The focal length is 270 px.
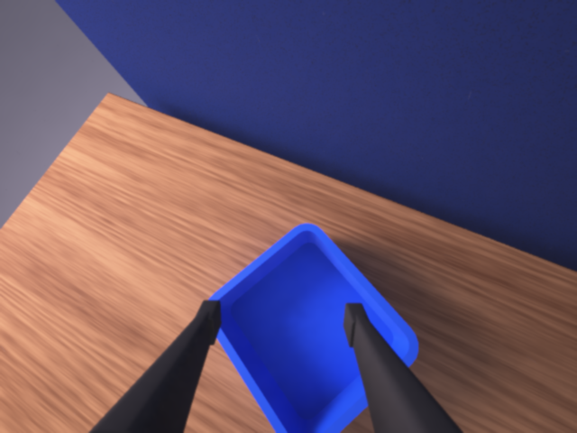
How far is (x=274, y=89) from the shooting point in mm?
311

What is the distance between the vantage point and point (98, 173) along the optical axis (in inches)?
15.76

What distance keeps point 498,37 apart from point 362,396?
0.900 feet

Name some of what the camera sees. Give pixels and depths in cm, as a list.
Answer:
- bin (304, 332): 29.5 cm

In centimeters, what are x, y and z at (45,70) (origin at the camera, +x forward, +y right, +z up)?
(190.1, -171.2, 102.6)

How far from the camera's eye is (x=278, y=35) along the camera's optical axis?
9.48 inches

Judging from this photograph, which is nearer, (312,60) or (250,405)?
(312,60)

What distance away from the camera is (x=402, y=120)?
263 millimetres

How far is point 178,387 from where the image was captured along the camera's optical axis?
101 millimetres

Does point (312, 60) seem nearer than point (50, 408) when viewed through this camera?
Yes

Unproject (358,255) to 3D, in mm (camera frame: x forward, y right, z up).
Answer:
(317, 82, -46)

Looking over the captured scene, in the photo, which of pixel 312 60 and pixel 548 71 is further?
pixel 312 60

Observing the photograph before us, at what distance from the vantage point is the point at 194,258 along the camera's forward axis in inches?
13.41

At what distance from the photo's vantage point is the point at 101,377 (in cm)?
30.9

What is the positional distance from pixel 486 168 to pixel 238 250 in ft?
0.93

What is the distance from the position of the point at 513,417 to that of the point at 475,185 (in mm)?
227

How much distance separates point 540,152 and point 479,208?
12.3cm

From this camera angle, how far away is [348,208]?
336 millimetres
